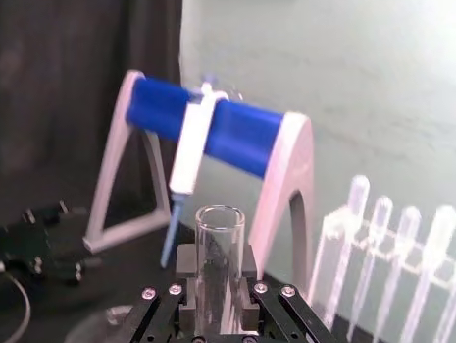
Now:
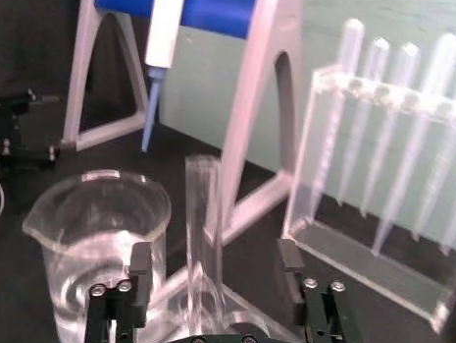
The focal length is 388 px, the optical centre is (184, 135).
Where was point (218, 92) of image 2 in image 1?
[235, 183]
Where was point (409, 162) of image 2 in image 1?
[415, 314]
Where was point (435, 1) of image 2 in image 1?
[444, 123]
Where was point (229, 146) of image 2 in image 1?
hidden
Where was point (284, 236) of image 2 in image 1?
out of view
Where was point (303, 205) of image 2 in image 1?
hidden
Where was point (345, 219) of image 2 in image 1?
out of view
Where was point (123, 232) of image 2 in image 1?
out of view
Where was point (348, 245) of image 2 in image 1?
out of view
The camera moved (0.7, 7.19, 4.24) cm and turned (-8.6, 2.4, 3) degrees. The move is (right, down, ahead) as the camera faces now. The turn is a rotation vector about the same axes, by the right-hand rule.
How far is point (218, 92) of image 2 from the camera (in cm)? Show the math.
In image 1: (235, 183)
Lens distortion: small
With the camera's turn undone = (235, 183) rotated by (8.6, -2.4, -3) degrees = (219, 122)
Parallax in y = 122 - 92 = 30 px
Pixels from centre = 122 - 135 = -13 px
Depth = (focal length · move down - pixels from centre · move ahead) / parallax = (388 · 7.19 - (-13) · 4.24) / 30 = (2789.72 - (-55.12)) / 30 = 2844.84 / 30 = 94.8 cm
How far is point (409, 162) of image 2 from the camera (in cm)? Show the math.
In image 1: (415, 314)
Lens distortion: small
With the camera's turn undone = (415, 314) rotated by (8.6, -2.4, -3) degrees = (389, 234)
Parallax in y = 234 - 162 = 72 px
Pixels from centre = 234 - 135 = 99 px
Depth = (focal length · move down - pixels from centre · move ahead) / parallax = (388 · 7.19 - 99 · 4.24) / 72 = (2789.72 - 419.76) / 72 = 2369.96 / 72 = 32.9 cm
